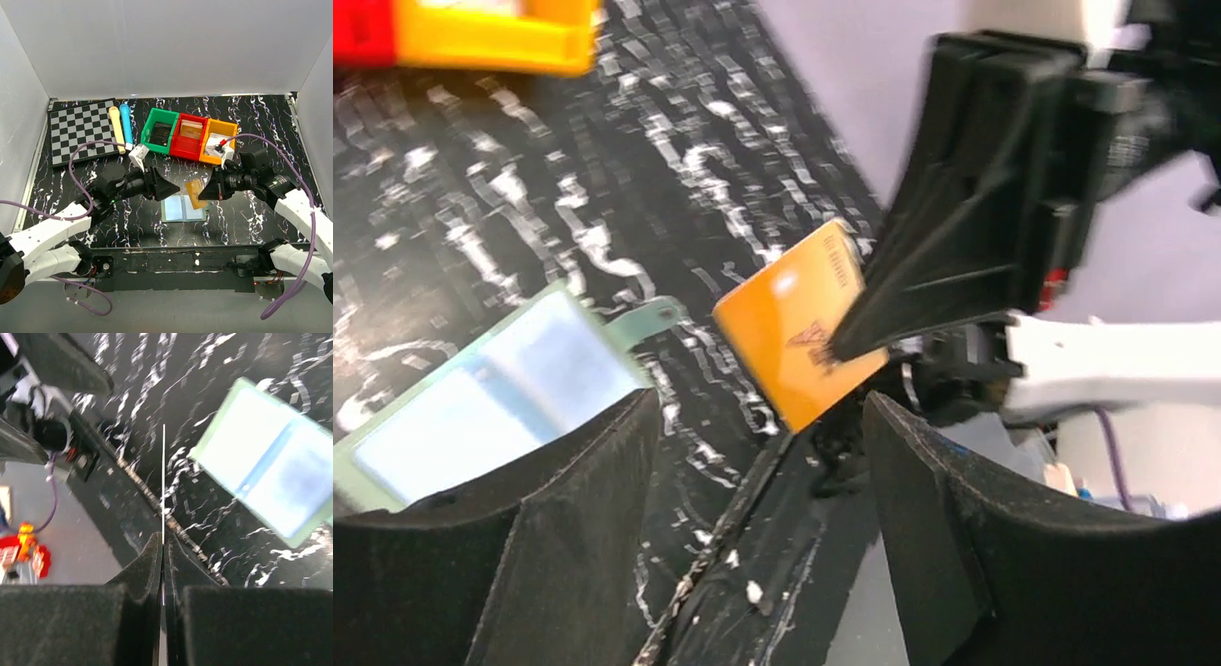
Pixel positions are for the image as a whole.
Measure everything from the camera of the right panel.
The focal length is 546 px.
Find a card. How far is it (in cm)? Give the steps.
Location: (796, 333)
Edges: (749, 371), (856, 296)
Size in pixels = √((856 − 749)² + (371 − 296)²) = 131 px
True size ≈ 5.1 cm
Distance from the camera = focal length × true size ÷ size in pixels = 546 × 5.1 ÷ 131 = 21.3 cm
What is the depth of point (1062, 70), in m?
0.17
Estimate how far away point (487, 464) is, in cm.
27.4
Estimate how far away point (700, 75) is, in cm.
50.4
